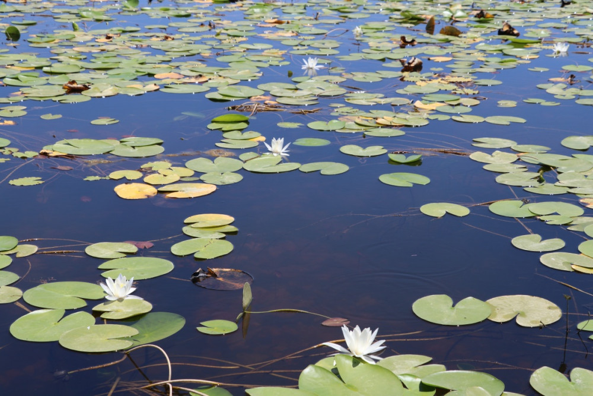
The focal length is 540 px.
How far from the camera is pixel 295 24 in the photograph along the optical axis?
7.77 meters

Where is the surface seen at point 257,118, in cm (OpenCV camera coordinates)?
(-30, -61, 414)

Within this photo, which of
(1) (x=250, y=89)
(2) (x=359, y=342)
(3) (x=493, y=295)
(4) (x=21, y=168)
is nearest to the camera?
(2) (x=359, y=342)

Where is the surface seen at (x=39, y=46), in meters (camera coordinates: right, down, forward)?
(-2.96, -1.74, 6.20)

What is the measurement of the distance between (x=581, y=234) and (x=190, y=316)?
1880 mm

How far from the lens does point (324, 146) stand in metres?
3.66

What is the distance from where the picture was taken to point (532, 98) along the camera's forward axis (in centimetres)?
467

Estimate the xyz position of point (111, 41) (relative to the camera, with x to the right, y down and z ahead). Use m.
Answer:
(-2.24, -1.89, 6.50)

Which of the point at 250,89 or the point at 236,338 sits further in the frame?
the point at 250,89

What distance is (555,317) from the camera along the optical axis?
6.61ft

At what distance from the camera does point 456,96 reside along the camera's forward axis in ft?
15.1

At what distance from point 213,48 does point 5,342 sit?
195 inches

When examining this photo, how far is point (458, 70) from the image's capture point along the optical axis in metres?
5.49

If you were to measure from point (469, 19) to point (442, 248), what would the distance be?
6996mm

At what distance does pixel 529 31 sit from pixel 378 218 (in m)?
5.87

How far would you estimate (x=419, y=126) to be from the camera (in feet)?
13.0

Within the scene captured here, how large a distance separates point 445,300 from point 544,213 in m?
1.00

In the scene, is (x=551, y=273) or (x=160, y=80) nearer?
(x=551, y=273)

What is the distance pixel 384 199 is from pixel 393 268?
2.18 feet

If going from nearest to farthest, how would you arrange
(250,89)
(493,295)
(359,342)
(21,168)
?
(359,342) → (493,295) → (21,168) → (250,89)

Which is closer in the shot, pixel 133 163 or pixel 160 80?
pixel 133 163

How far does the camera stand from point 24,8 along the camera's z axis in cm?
880

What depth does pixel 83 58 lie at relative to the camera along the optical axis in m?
5.72
